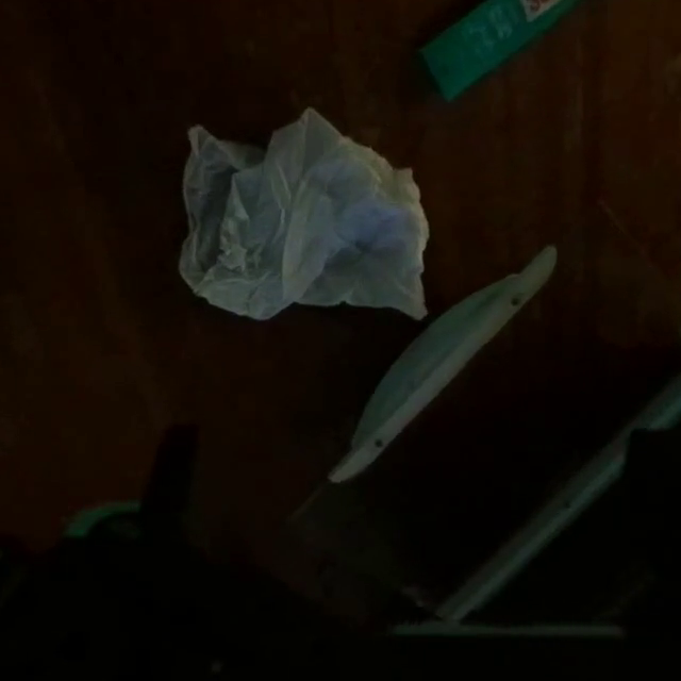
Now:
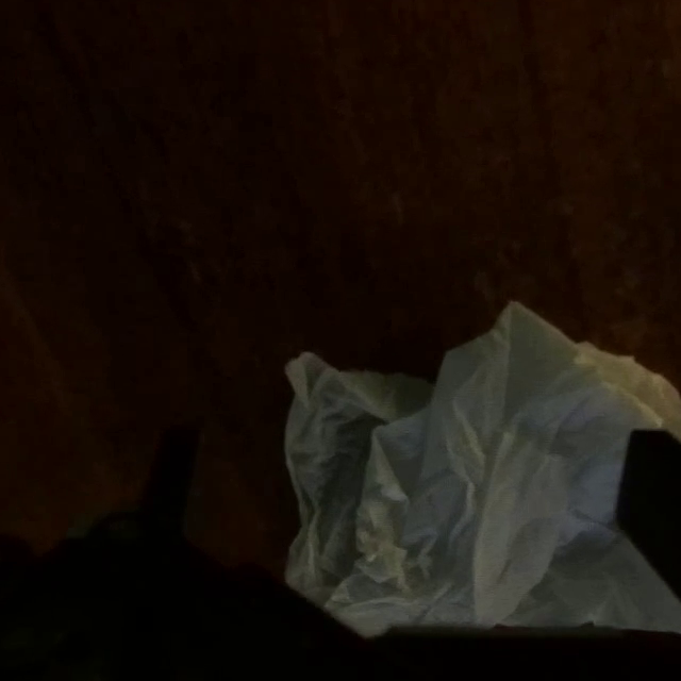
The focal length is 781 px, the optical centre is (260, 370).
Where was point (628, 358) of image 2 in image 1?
[369, 148]
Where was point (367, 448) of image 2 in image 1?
[229, 186]
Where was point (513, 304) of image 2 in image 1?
[309, 109]
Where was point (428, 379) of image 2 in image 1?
[263, 148]
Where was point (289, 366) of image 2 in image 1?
[189, 132]
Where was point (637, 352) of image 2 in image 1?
[374, 146]
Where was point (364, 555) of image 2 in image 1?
[223, 252]
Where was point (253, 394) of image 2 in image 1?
[166, 151]
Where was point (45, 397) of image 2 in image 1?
[47, 140]
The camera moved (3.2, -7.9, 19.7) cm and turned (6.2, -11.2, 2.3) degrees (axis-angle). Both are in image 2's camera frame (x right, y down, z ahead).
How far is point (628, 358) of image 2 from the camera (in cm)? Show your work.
Match in image 1: (369, 148)
Lens distortion: small
Corrected for the turn = (369, 148) rotated by (-6.2, 11.2, -2.3) degrees = (519, 222)
Disparity in y = 222 - 358 = -136 px
Pixels from centre = 222 - 370 = -148 px
Depth = (focal length * move down - pixels from centre * move ahead) / disparity = (781 * (-7.9) - (-148) * 19.7) / (-136) = (-6169.9 - (-2915.6)) / (-136) = -3254.3 / (-136) = 23.9 cm
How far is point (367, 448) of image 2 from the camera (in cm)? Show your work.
Match in image 1: (229, 186)
Lens distortion: small
Corrected for the turn = (229, 186) rotated by (-6.2, 11.2, -2.3) degrees = (376, 270)
Disparity in y = 270 - 448 = -178 px
Pixels from centre = 270 - 370 = -100 px
Depth = (focal length * move down - pixels from centre * move ahead) / disparity = (781 * (-7.9) - (-100) * 19.7) / (-178) = (-6169.9 - (-1970)) / (-178) = -4199.9 / (-178) = 23.6 cm
